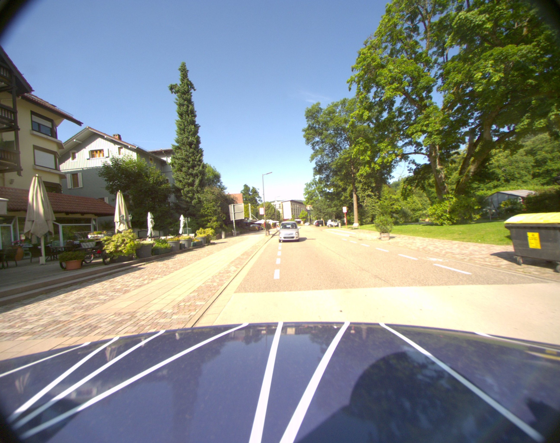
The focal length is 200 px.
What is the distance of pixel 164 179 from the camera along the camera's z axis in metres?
22.1

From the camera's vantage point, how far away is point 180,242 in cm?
1270

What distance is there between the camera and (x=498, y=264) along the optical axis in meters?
6.33

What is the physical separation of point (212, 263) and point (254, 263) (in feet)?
6.57

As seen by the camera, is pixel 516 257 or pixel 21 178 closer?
pixel 516 257

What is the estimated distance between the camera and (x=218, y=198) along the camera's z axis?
31152 millimetres

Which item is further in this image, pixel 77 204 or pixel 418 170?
pixel 418 170

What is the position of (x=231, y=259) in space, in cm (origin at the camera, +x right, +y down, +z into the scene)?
(-241, 174, 963)

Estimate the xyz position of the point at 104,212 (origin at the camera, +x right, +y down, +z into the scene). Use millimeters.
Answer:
(-15076, -911, 16753)

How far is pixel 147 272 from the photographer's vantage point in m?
7.75

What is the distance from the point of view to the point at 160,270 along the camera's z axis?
8.07m

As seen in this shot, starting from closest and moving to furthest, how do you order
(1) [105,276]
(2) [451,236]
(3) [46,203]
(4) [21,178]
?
(1) [105,276] < (3) [46,203] < (2) [451,236] < (4) [21,178]

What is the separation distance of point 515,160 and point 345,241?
74602 millimetres

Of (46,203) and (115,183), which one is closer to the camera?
(46,203)

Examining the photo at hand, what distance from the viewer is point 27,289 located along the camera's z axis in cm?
538

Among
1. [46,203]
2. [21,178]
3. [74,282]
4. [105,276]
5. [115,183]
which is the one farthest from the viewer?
[115,183]

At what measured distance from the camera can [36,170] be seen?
15.2 meters

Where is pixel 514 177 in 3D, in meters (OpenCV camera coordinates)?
(64.40, -12.64, 54.14)

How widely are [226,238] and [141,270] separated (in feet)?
49.5

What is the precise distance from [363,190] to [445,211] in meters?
38.3

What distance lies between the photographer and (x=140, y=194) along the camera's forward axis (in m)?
20.2

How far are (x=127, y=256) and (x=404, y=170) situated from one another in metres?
53.4

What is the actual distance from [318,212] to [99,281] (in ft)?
146
